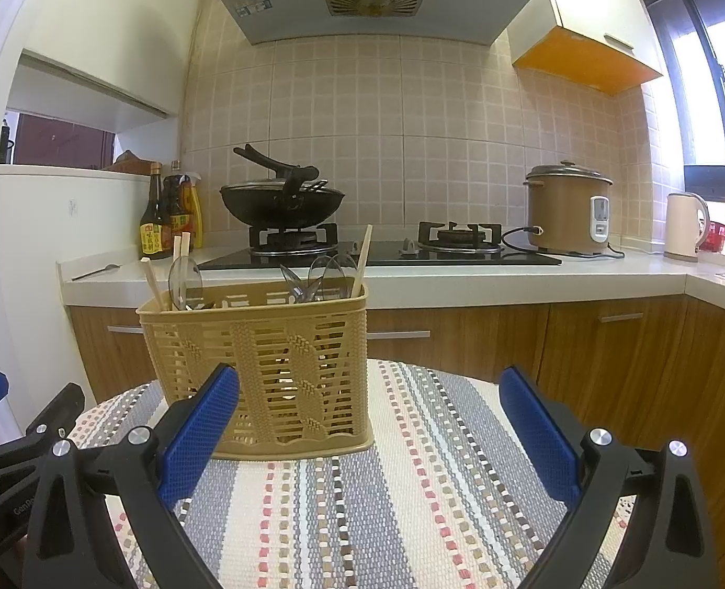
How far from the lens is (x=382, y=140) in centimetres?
97.1

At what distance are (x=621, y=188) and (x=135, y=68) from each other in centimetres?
184.5

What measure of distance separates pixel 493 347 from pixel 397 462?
339 mm

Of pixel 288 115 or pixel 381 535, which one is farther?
pixel 288 115

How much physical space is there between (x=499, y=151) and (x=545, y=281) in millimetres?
715

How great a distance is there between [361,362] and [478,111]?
1060 millimetres

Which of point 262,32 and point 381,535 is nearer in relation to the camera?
point 381,535

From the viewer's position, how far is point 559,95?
0.907m

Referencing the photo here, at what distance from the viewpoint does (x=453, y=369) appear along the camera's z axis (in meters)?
0.528

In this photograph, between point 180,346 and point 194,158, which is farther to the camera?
point 194,158

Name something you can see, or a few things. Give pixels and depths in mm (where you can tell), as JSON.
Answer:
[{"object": "basket", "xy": [263, 359], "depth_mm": 226}, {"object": "kettle", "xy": [684, 226]}, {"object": "rice cooker", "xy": [569, 213], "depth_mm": 708}]

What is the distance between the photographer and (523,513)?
0.175 m

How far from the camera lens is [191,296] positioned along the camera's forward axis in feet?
0.884

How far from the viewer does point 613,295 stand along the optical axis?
484mm

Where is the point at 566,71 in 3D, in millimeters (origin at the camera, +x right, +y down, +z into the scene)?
(781, -846, 825)

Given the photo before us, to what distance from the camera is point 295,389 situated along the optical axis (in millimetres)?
238

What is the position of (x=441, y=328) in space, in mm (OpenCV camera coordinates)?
(127, 55, 505)

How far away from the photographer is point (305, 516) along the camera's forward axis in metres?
0.194
